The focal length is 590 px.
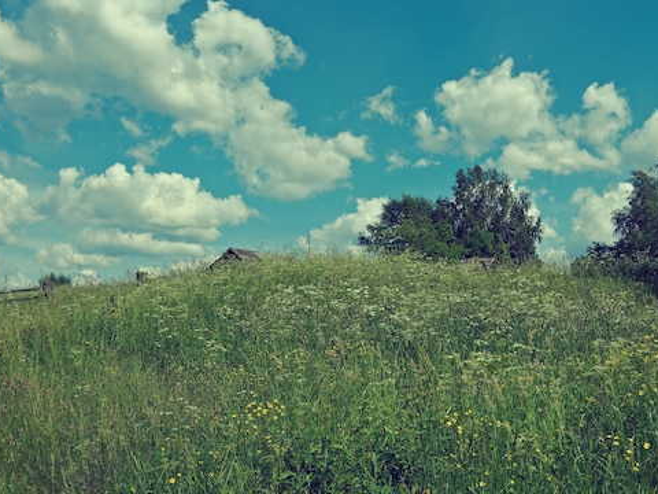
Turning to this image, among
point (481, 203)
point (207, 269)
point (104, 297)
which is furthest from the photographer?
point (481, 203)

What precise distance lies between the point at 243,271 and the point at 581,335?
11.0 meters

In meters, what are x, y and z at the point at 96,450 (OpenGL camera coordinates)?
(-2.39, -2.09, -6.14)

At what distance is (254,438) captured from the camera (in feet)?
18.9

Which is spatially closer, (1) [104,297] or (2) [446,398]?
(2) [446,398]

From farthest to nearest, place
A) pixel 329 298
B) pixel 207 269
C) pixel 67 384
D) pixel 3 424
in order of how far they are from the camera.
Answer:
pixel 207 269, pixel 329 298, pixel 67 384, pixel 3 424

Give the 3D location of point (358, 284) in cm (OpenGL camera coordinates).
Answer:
(71, -90, -1411)

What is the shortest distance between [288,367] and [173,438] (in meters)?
2.31

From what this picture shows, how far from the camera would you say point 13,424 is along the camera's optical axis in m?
7.98

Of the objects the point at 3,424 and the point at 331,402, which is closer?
the point at 331,402

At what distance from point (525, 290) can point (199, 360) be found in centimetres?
784

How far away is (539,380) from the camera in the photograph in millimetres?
7068

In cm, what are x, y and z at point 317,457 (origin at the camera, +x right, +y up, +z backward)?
(-10, -190, -534)

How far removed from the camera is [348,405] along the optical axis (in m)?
6.40

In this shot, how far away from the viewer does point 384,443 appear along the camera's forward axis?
551cm

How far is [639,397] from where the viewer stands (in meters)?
5.90

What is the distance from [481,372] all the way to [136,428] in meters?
4.06

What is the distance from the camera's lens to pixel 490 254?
60.7 metres

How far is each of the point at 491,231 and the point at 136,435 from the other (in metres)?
62.6

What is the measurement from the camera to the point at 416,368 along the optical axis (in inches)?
299

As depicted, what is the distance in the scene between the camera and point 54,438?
7.02 m

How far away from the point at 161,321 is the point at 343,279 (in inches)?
202

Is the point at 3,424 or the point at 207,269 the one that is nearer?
the point at 3,424
